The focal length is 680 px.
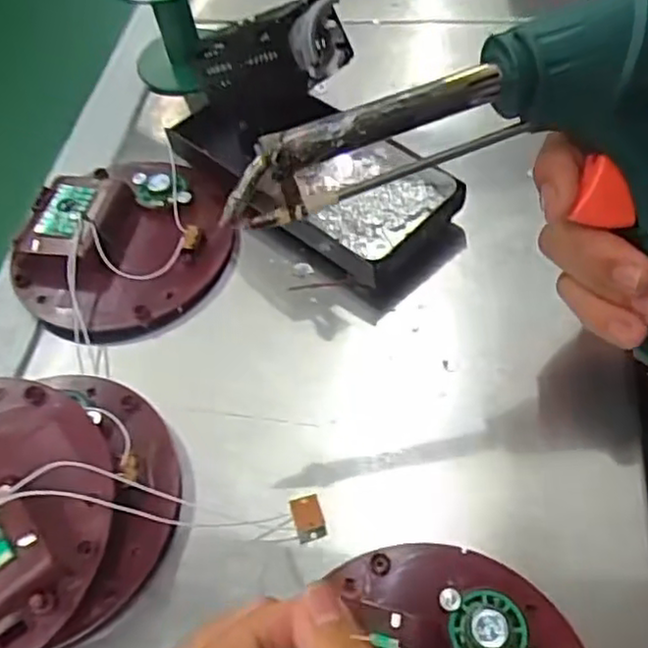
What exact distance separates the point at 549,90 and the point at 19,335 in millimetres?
284

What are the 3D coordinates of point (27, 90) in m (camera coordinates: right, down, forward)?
(-0.508, -0.400, 1.191)

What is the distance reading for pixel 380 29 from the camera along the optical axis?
48.4 centimetres

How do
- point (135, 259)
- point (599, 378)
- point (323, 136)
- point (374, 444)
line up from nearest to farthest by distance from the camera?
point (323, 136) → point (599, 378) → point (135, 259) → point (374, 444)

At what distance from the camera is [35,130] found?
1.246 metres

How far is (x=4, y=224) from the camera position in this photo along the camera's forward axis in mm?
1321

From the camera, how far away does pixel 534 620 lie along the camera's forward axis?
24.9 centimetres

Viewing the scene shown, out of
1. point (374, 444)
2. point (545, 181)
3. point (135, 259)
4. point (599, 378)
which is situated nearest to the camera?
point (545, 181)

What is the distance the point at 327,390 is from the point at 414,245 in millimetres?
156

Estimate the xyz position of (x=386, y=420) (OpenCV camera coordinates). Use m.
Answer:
(0.043, 0.066, 0.460)

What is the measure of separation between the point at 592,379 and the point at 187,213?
0.239m

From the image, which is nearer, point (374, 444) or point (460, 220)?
point (460, 220)

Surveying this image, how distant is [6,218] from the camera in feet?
4.337

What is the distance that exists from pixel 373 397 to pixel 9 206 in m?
1.079

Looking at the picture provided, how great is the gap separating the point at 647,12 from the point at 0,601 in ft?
0.972

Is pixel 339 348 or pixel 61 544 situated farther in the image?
pixel 339 348

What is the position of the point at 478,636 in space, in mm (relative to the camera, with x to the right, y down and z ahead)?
(56, 113, 242)

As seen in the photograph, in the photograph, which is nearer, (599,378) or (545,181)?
(545,181)

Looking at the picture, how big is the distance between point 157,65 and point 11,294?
216 mm

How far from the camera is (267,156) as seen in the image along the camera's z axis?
211 millimetres

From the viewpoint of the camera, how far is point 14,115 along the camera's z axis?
1.209 m

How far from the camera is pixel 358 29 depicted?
0.482 metres

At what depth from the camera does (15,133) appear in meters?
1.231
